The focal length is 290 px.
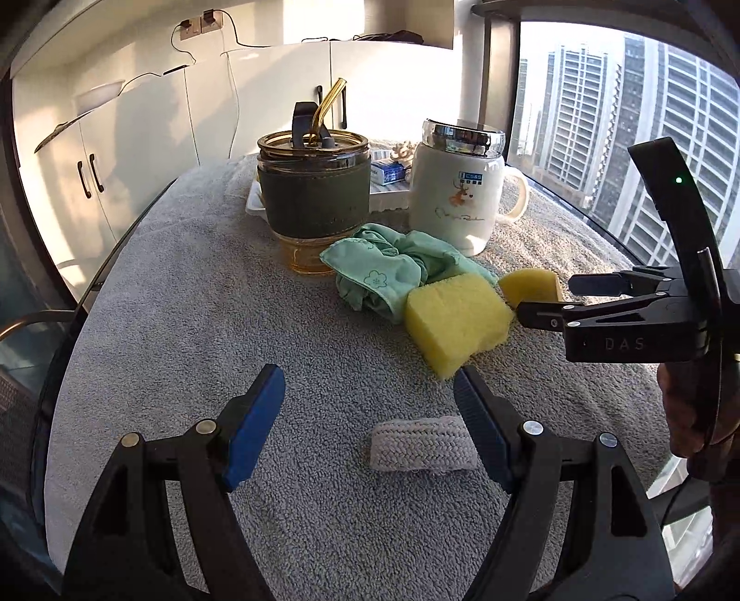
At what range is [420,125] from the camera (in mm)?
734

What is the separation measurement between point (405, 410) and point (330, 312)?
9.2 centimetres

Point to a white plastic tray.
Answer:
(257,201)

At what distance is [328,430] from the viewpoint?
0.467ft

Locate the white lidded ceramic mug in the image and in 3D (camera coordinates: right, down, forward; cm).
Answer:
(456, 199), at (7.4, -8.0, 22.2)

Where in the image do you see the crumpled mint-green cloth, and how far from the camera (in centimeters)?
(389, 273), 18.2 centimeters

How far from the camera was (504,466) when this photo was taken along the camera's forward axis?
0.062 m

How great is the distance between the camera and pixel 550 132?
87.3 centimetres

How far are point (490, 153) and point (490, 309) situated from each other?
0.439 ft

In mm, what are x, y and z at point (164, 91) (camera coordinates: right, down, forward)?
(-528, -530, 452)

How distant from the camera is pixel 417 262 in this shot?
0.203 m

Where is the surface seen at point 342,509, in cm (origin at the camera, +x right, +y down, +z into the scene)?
(-1.2, 10.4, 11.0)

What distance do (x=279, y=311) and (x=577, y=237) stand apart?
0.375m

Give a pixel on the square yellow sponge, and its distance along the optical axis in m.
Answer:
(456, 319), 0.167 m

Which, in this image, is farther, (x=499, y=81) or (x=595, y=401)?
(x=499, y=81)

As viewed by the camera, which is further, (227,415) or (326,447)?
(326,447)

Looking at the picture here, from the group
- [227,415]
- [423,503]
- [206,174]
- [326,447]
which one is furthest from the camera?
[206,174]

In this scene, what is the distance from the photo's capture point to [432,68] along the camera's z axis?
24.19 inches

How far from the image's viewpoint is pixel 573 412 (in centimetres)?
14.0

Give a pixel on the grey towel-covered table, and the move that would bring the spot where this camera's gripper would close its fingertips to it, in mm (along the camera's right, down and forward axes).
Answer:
(194, 324), offset (-137, -12, 67)

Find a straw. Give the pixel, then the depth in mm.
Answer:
[327,104], 182 mm

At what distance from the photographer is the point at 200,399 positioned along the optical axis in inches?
5.96

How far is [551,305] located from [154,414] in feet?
0.875
